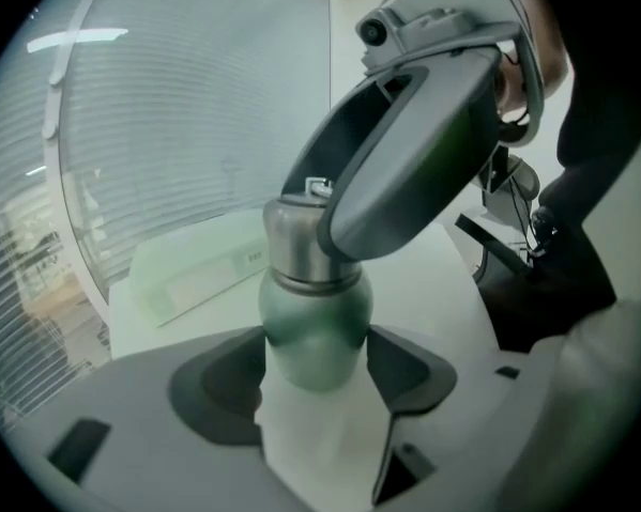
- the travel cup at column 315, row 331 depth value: 7 centimetres
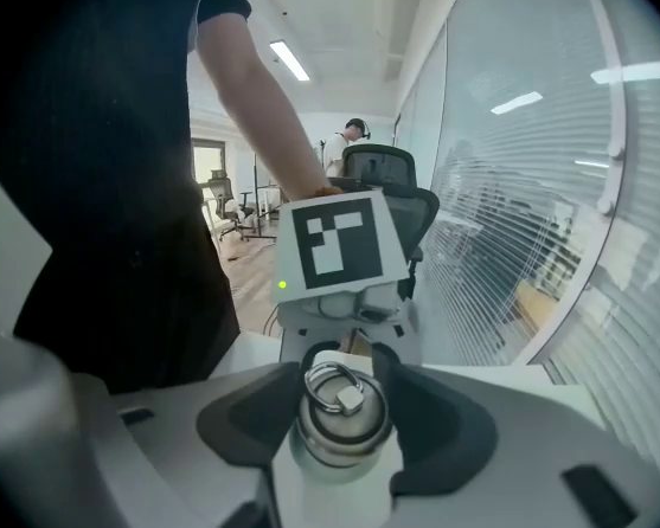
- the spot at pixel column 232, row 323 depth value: 27 centimetres
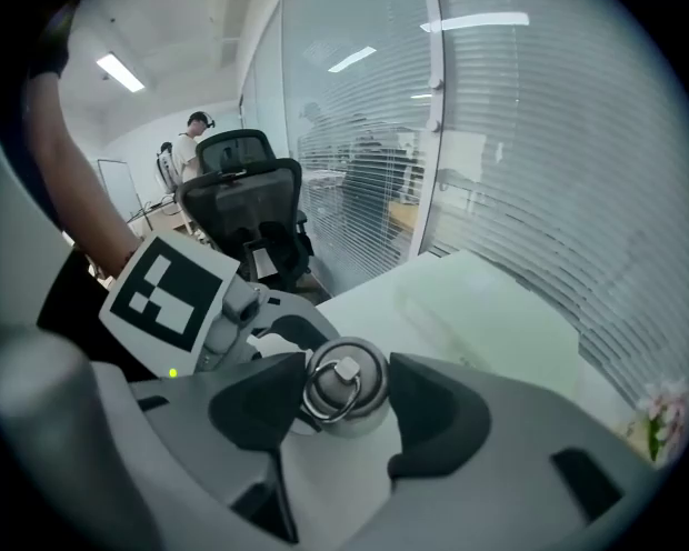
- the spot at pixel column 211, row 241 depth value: 63 centimetres
